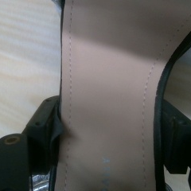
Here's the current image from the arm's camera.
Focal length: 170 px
Not the pixel distance, the real one: how far is the surface at (99, 97) from the surface at (167, 132)? Measure in centimeters. Answer in JSON. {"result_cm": 3.4}
Along the viewing direction, how far away is the beige insole at (110, 99)? Measure in centimeters. Answer in JSON. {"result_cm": 8.2}
At what distance from the camera does the surface at (99, 97) appear? Measure in centimeters. Answer in JSON. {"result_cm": 8.3}
